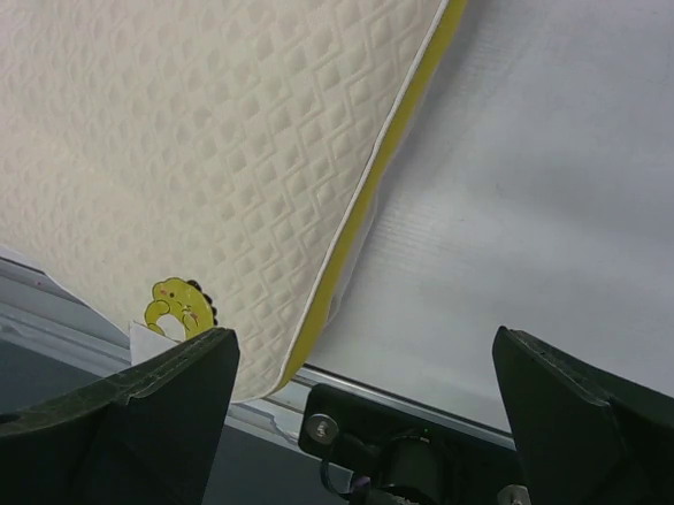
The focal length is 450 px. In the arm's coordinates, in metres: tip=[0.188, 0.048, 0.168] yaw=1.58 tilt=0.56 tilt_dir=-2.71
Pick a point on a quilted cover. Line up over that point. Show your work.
Quilted cover: at (198, 146)
Where the gripper would land: (421, 215)
Offset right in the image ≈ -0.112 m
Offset up in the image ≈ 0.048 m
Image right, in the arm's axes = (cos(yaw), sin(yaw)) = (cos(1.58), sin(1.58)) = (-0.009, 1.000)
Image up, in the arm's axes = (-sin(yaw), cos(yaw)) = (-1.000, -0.009)
Move = offset right × image right + offset up × image up = -0.112 × (-0.009, 1.000) + 0.048 × (-1.000, -0.009) = (-0.047, -0.112) m
Target = tip + move = (0.188, 0.048) + (-0.047, -0.112) = (0.141, -0.064) m
Length of the move = √((-0.047)² + (-0.112)²) = 0.121 m
Lined up already (within 0.02 m)? 0.121 ≥ 0.02, so no
